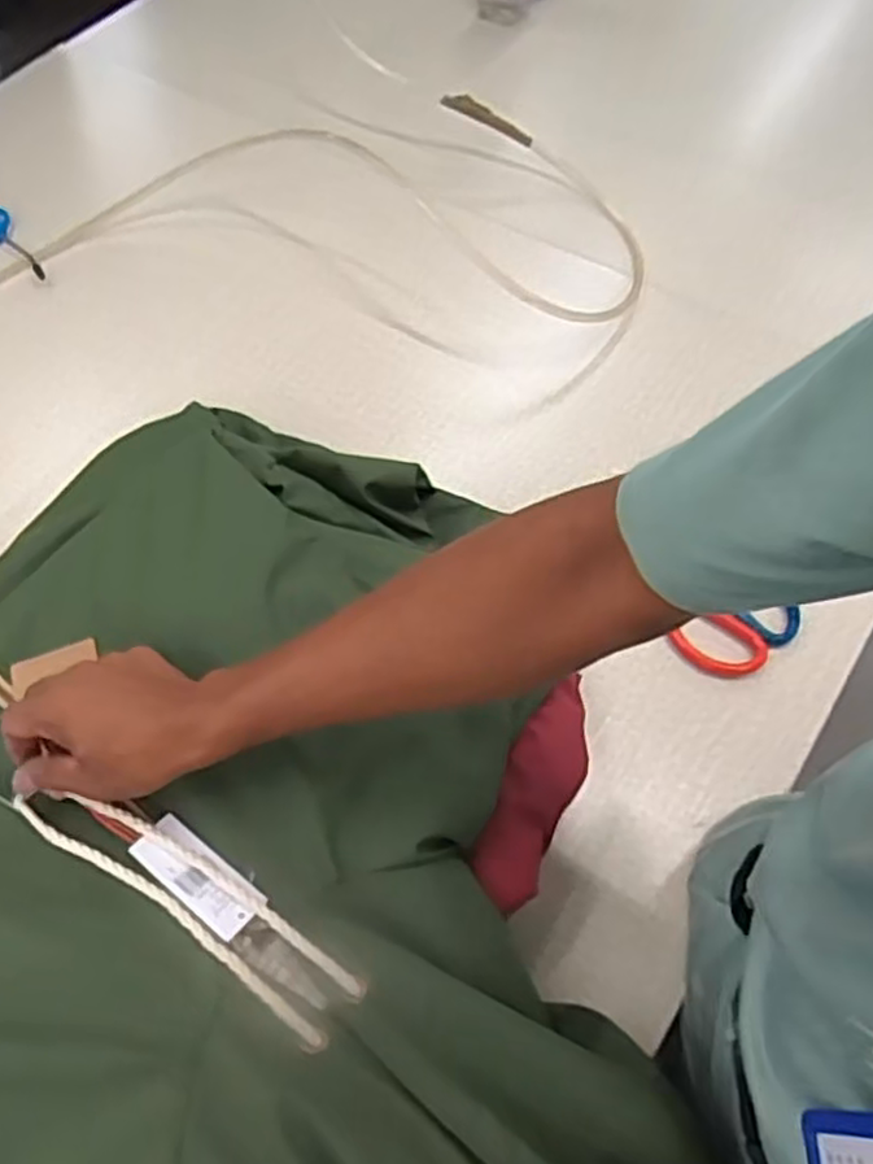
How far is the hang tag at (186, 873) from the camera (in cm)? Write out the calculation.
Edges: (142, 835), (246, 930)
Real size ≈ 8.0 cm
Size in pixels = √((246 - 142)² + (930 - 835)²) = 141 px
Focal length ≈ 850 px
Depth = focal length × real size / size in pixels = 850 × 8.0 / 141 = 48.2 cm
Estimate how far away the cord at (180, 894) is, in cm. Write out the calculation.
Edges: (18, 794), (328, 1044)
Real size ≈ 22.7 cm
Size in pixels = √((328 - 18)² + (1044 - 794)²) = 398 px
Depth = focal length × real size / size in pixels = 850 × 22.7 / 398 = 48.5 cm
